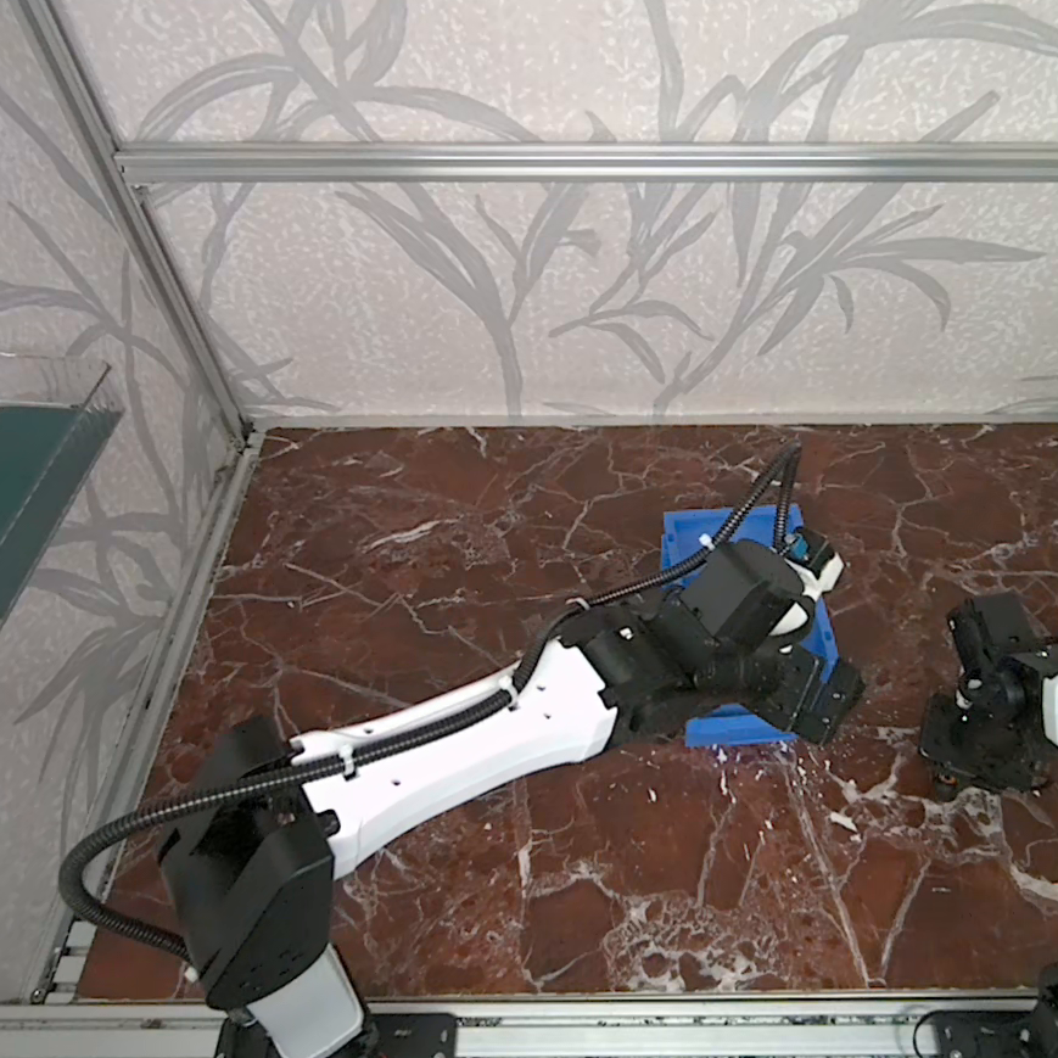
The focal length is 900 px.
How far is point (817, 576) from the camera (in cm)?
69.1
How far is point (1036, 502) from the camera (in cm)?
115.6
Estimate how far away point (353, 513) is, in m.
1.142
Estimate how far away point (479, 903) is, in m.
0.839
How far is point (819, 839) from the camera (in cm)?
87.8
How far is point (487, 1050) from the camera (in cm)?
77.0
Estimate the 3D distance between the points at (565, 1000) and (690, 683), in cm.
40.3
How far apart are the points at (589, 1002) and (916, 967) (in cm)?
29.5
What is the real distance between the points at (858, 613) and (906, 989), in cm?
39.6
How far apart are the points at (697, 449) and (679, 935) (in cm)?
61.0
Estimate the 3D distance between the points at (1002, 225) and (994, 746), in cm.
62.3
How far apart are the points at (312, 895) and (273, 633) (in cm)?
66.1
